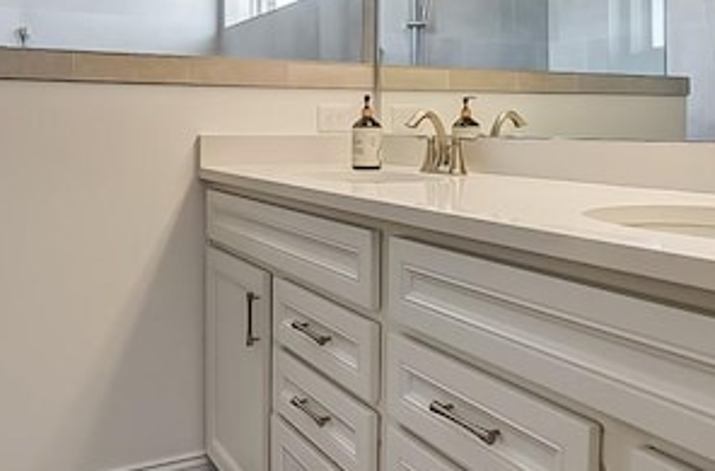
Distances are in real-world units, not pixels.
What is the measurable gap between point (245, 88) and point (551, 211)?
3.62ft

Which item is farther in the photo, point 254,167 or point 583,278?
point 254,167

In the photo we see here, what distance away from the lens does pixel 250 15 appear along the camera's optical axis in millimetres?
2156

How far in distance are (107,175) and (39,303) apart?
0.34 metres

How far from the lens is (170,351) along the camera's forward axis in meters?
1.92

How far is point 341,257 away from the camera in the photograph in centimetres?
125

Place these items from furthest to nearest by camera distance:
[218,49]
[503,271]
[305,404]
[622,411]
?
[218,49] → [305,404] → [503,271] → [622,411]

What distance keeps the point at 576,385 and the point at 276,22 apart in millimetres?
1694

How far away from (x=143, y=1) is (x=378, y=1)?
0.72 meters

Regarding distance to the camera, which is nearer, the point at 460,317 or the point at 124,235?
the point at 460,317

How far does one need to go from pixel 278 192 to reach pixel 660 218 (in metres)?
0.69

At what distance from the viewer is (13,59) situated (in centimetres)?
163

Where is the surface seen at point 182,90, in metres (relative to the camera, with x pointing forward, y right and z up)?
(1.82, -0.46, 0.38)

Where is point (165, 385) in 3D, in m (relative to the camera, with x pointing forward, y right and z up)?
(1.93, -0.50, -0.38)

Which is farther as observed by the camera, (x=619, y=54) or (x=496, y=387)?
(x=619, y=54)

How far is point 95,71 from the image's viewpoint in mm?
1712

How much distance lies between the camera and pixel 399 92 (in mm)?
2085

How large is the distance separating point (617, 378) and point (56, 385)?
1450 mm

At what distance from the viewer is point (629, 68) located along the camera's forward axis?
1.48 meters

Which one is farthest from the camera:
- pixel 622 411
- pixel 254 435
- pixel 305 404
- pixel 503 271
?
pixel 254 435

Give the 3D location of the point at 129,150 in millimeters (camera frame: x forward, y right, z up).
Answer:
(1780, -578, 218)

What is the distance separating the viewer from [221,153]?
1.86 meters

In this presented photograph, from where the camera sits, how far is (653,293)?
73cm
